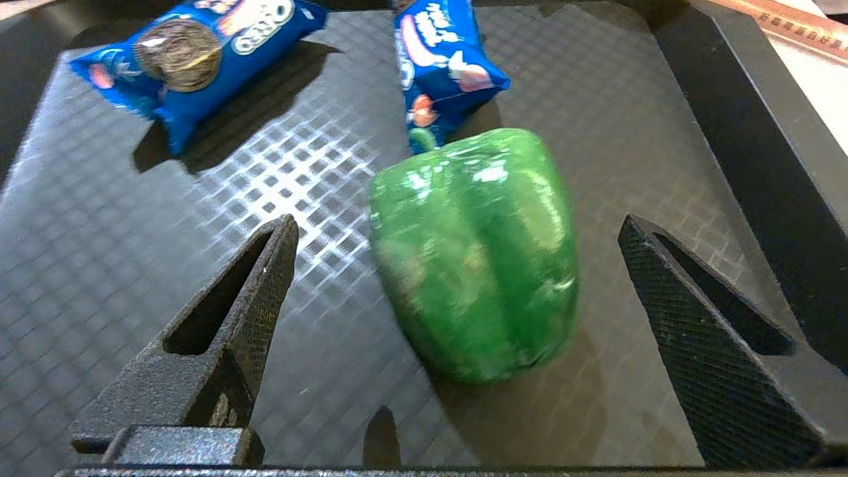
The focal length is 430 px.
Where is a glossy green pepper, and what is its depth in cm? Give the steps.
Position in the image: (472, 234)
Edges: (444, 146), (516, 371)
Span in pixels = √((516 - 444)² + (371 - 146)²) = 236 px
Actual span ≈ 7.6 cm
Distance = focal length · actual span / span in pixels = 430 · 7.6 / 236 = 13.8 cm
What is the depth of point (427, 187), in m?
0.135
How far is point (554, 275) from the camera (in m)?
0.127
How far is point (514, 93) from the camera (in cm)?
24.4
